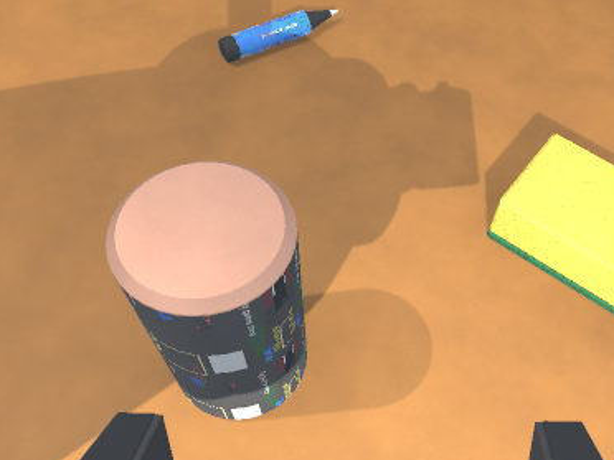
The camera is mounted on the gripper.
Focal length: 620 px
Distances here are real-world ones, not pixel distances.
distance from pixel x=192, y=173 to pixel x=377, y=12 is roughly 30.1 centimetres
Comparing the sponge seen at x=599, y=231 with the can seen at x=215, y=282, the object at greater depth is the sponge.
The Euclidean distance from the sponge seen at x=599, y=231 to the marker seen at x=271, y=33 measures 26.1 centimetres.
